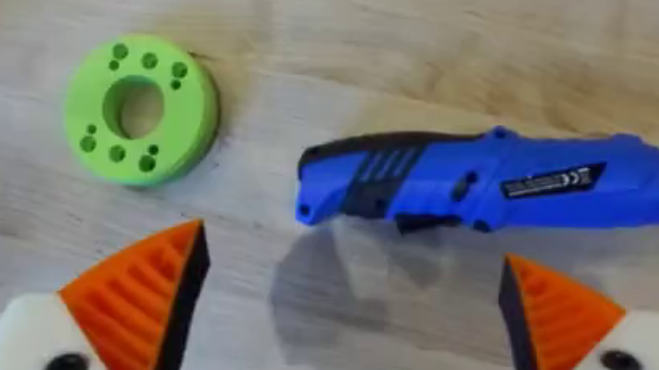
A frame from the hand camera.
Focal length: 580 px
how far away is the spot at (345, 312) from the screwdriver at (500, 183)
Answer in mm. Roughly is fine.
117
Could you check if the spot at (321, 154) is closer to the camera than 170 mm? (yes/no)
no
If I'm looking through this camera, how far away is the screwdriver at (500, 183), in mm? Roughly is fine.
282
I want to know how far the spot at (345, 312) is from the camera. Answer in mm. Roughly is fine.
332
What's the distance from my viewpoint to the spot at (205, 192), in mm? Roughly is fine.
352
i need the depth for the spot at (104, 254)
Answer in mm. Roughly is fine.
356
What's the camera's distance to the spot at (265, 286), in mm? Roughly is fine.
340
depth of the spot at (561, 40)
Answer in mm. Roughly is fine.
333
